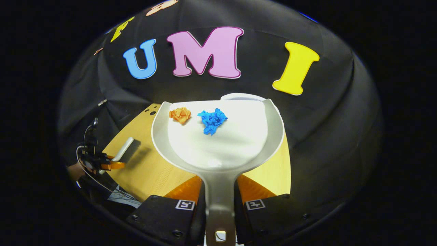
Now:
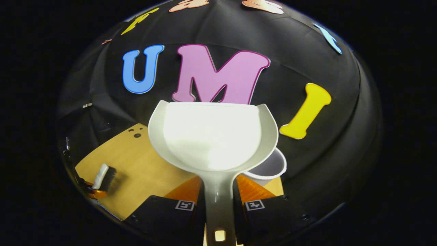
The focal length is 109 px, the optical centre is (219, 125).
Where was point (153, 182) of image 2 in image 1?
hidden
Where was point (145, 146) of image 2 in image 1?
hidden
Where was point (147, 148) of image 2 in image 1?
hidden
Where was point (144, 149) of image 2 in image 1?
hidden
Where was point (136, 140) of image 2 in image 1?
hidden
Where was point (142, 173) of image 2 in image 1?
hidden
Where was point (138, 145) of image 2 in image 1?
hidden
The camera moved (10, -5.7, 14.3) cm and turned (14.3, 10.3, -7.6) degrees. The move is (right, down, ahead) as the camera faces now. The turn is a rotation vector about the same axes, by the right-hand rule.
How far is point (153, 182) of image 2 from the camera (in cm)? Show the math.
In image 1: hidden, so can't triangulate
Estimated depth ~ 33.2 cm
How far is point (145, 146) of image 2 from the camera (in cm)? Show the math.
In image 1: hidden, so can't triangulate
Estimated depth ~ 50.3 cm
